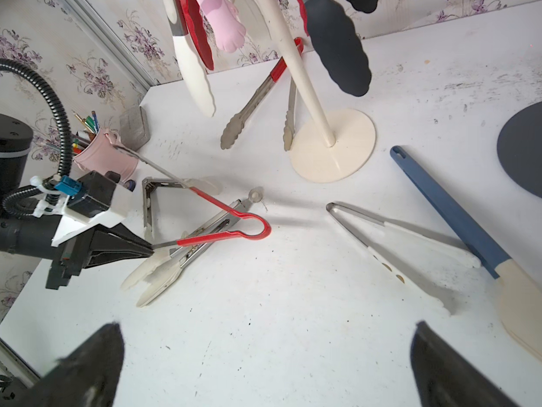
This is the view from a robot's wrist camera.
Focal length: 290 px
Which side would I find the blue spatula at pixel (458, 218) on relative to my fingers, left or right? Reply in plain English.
For alignment with the blue spatula at pixel (458, 218), the direction of travel is right.

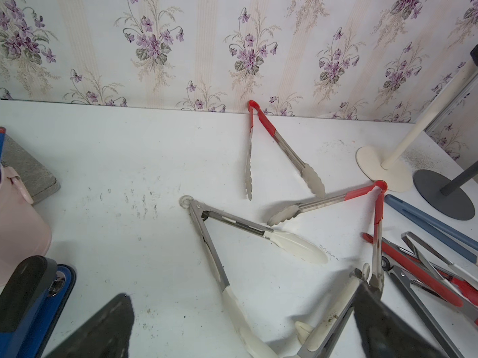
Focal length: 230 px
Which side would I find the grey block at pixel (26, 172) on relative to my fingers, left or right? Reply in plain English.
For alignment with the grey block at pixel (26, 172), the direction of travel is left.

